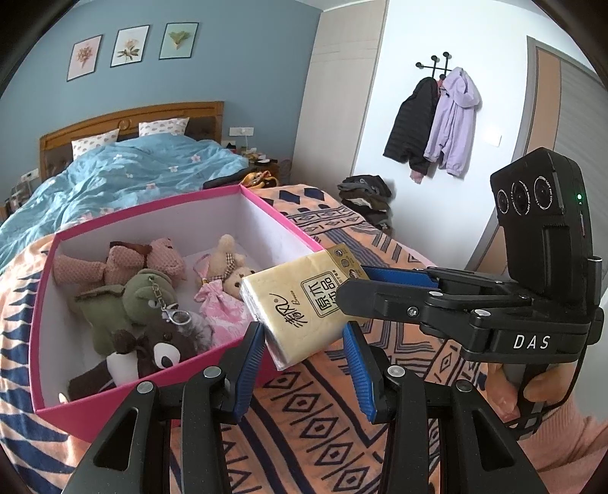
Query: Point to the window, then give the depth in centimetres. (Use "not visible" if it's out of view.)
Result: not visible
Query: Give the pixel coordinates of the tissue pack. (Use "not visible" if it's out of view.)
Result: (304, 304)
